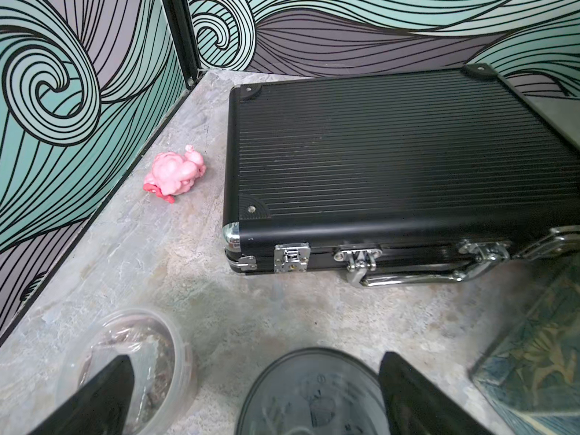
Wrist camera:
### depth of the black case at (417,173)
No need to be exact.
The scene depth at the black case at (417,173) is 0.20 m.

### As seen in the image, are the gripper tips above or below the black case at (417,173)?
In the image, the gripper tips are below the black case at (417,173).

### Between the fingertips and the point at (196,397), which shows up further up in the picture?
In the picture, the fingertips appear further up.

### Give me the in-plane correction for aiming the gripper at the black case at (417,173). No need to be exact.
The horizontal and vertical correction to target the black case at (417,173) is 0.13 m right and 0.03 m up.

